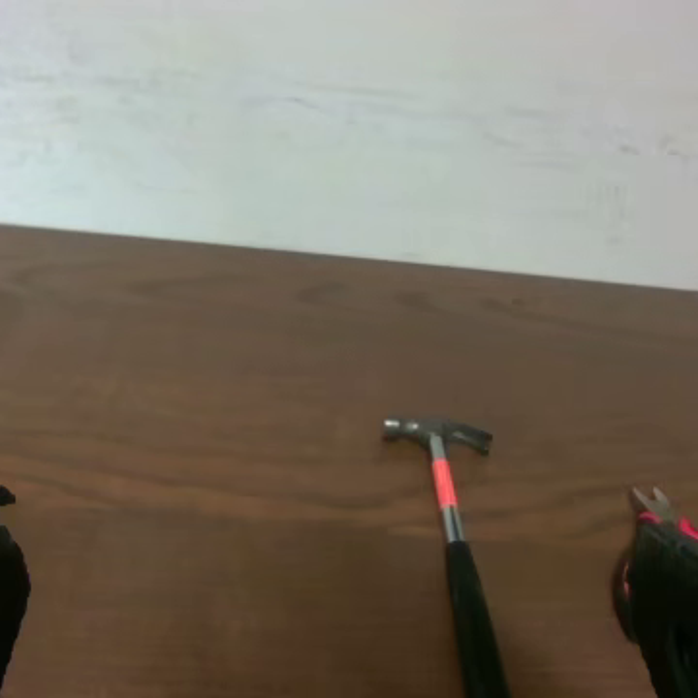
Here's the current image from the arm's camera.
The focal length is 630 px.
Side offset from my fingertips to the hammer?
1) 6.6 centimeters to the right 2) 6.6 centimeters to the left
1)
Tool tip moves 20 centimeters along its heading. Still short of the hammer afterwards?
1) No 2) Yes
2)
